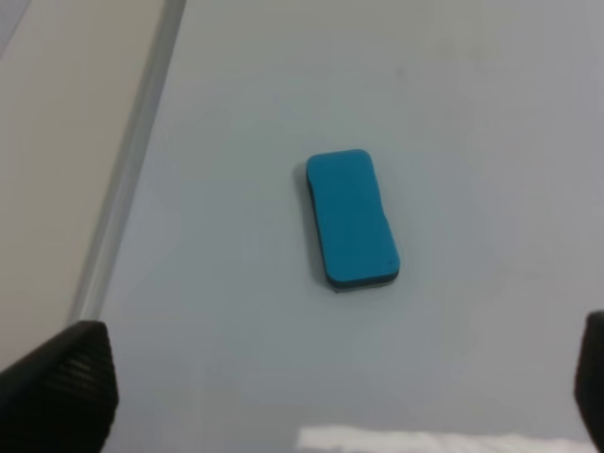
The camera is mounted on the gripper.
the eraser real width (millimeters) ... 45
